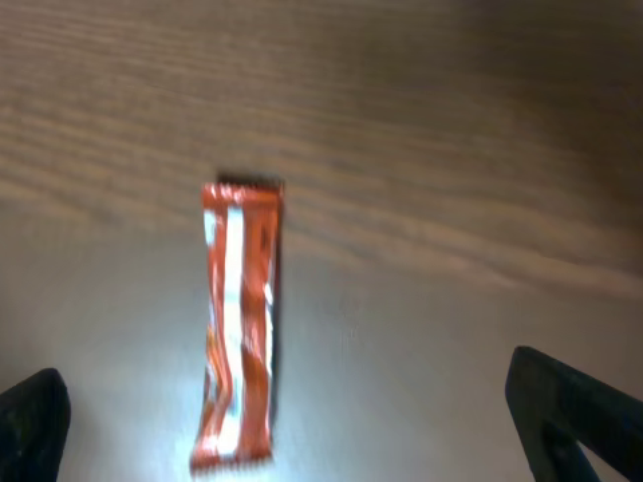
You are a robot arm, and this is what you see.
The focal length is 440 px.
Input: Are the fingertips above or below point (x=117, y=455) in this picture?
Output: The fingertips appear above point (x=117, y=455) in the picture.
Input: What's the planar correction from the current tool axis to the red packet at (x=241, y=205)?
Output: The alignment correction needed for the red packet at (x=241, y=205) in gripper coordinates is 0.022 m to the left and 0.022 m down.
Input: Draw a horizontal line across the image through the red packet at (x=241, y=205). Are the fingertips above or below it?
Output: The fingertips appear below the red packet at (x=241, y=205) in the image.
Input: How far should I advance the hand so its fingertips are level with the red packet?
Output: Along the gripper's pointing direction, the red packet lies ahead of the fingertips by 0.182 m.
